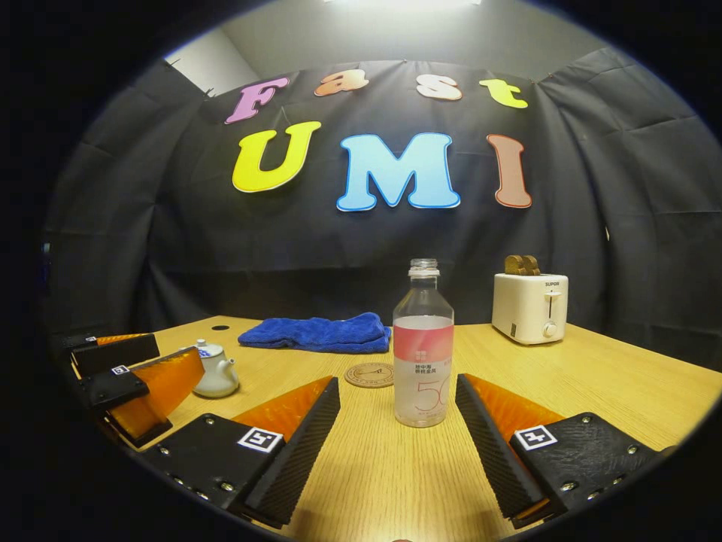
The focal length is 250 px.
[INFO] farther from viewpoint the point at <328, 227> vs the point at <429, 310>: The point at <328, 227>
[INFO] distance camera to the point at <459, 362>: 37.3 centimeters
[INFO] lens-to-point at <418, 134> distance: 64.9 centimeters
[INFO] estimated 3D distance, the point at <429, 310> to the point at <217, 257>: 82.6 centimeters
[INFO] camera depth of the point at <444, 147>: 63.5 centimeters
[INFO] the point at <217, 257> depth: 76.7 centimeters
